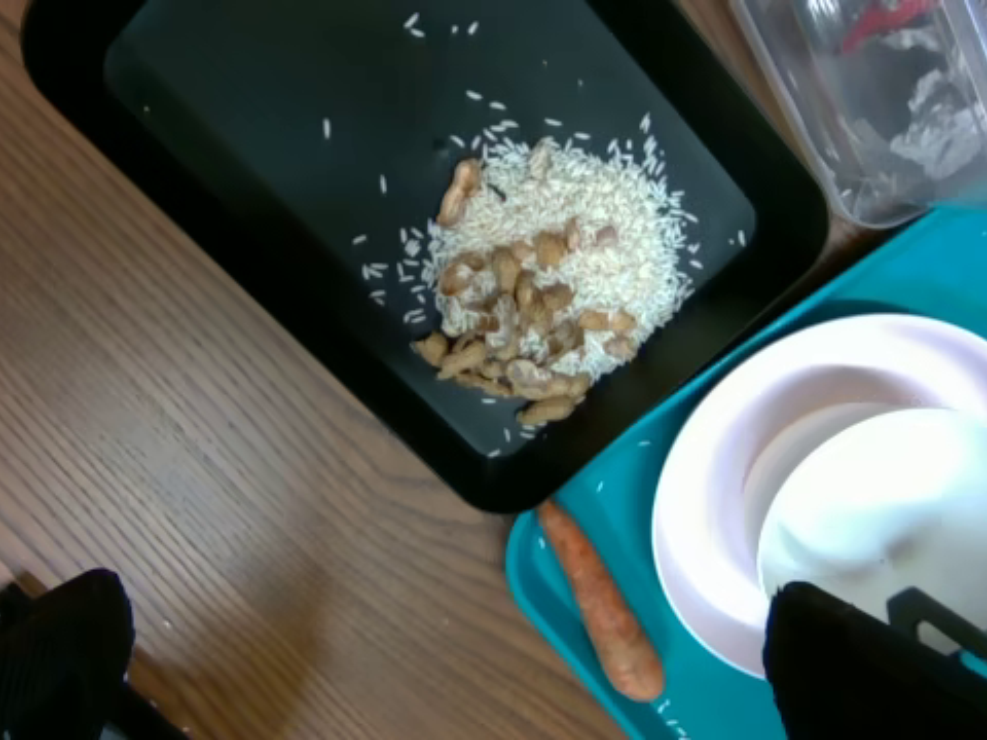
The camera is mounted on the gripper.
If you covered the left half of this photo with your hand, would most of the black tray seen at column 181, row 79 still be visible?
no
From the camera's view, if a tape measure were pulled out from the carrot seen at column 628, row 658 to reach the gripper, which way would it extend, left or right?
left
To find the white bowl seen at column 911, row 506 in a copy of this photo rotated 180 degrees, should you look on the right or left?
left
